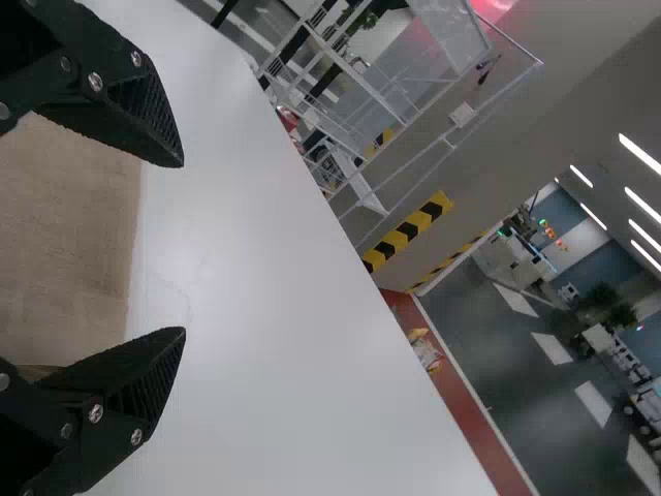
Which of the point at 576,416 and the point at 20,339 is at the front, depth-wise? point at 20,339
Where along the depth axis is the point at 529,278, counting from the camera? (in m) 7.98
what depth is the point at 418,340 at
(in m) 2.13
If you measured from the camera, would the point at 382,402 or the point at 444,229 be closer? point at 382,402
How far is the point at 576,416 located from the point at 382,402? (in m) 5.39
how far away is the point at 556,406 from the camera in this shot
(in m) 4.32
